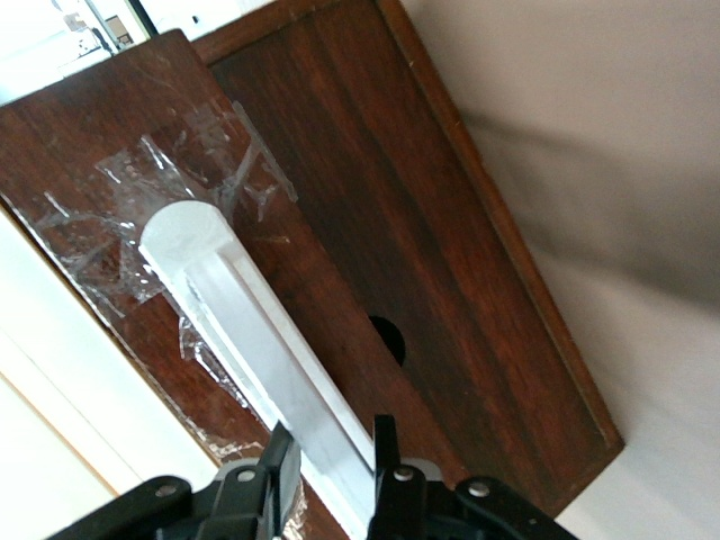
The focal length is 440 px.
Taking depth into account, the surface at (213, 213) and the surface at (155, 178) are 1.2 inches apart.
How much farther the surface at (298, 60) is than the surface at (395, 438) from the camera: 3.4 inches.
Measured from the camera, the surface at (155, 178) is 6.1 inches away.
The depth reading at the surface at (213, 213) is 5.7 inches.
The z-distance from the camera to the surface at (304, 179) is 9.2 inches.
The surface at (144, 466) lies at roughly 8.5 inches from the camera.
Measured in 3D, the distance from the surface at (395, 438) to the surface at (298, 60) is 7.5 inches.
